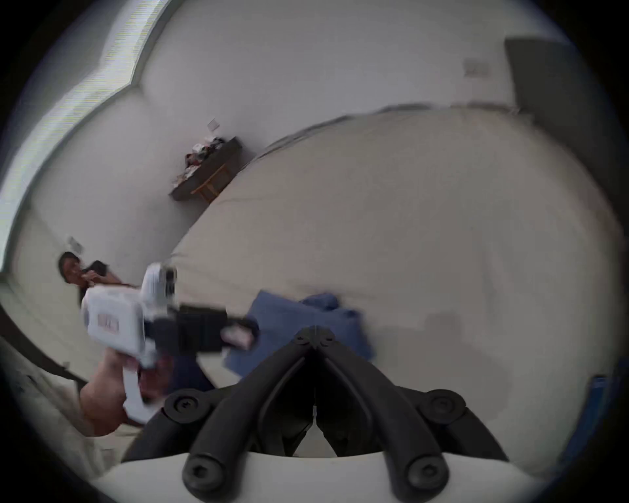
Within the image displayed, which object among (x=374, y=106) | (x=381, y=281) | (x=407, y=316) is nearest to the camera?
(x=407, y=316)

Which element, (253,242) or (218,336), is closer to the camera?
(218,336)

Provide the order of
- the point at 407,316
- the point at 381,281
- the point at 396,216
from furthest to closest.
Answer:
1. the point at 396,216
2. the point at 381,281
3. the point at 407,316

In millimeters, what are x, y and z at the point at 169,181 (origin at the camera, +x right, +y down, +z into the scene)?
(-1762, -863, 1717)

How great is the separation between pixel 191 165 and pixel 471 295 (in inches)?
77.80

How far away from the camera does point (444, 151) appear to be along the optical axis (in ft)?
1.424

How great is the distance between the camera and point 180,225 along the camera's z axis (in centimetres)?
194.7

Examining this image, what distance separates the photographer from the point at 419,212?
1.143 feet

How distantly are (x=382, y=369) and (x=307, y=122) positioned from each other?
4.986ft

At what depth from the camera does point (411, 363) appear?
0.200 metres

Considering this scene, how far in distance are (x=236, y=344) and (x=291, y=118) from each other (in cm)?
153.2

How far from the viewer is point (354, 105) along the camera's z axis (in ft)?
3.202

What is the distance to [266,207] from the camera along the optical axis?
66.1 cm

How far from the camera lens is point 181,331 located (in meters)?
0.154

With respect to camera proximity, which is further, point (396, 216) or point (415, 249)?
point (396, 216)

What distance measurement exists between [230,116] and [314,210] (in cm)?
156.7

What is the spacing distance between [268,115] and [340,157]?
1042mm

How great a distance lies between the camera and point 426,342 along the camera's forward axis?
0.208 m

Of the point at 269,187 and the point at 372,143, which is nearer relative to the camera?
the point at 372,143

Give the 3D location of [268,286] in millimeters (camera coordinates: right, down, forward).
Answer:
(-104, 78, 409)

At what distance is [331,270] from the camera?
362mm

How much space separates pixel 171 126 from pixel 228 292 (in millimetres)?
2451

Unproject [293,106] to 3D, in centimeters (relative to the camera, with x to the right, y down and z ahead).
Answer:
(-15.8, -108.2, 111.2)
